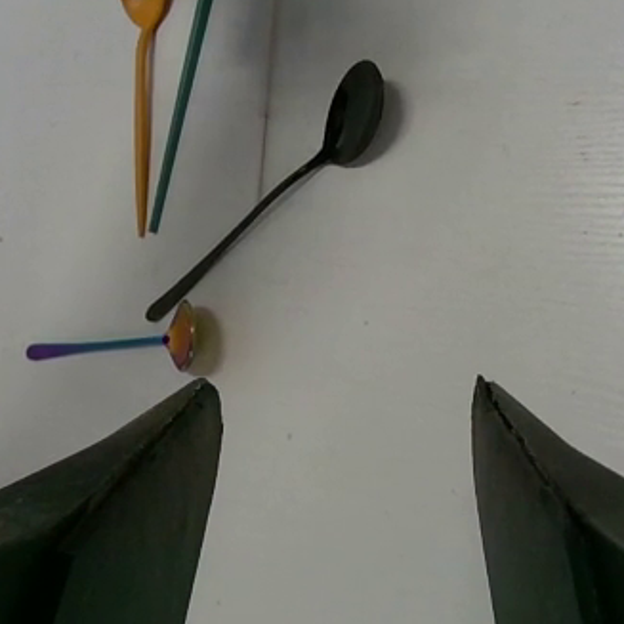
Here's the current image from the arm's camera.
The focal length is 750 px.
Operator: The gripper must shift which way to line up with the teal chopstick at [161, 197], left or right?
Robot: left
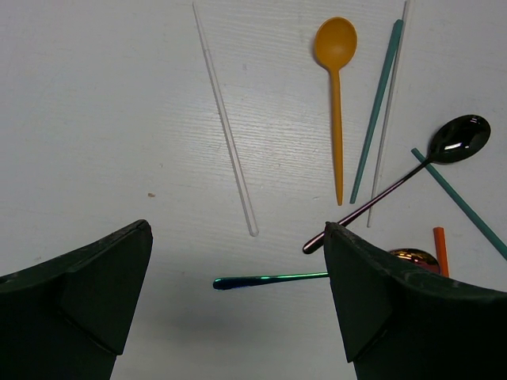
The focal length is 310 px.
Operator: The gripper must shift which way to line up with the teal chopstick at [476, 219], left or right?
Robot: right
